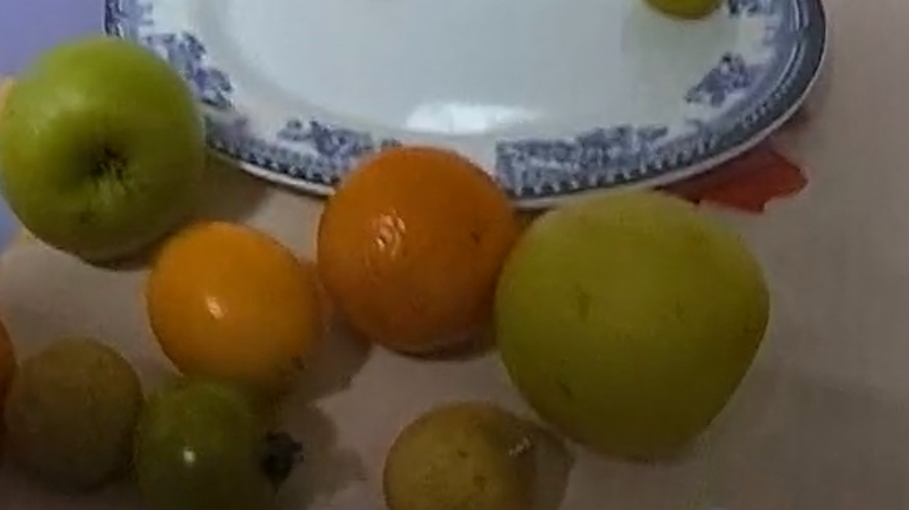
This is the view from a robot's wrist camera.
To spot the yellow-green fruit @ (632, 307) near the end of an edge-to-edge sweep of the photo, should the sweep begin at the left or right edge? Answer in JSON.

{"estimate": "left"}

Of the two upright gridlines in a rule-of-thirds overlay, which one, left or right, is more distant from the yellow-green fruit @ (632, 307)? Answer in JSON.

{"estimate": "left"}

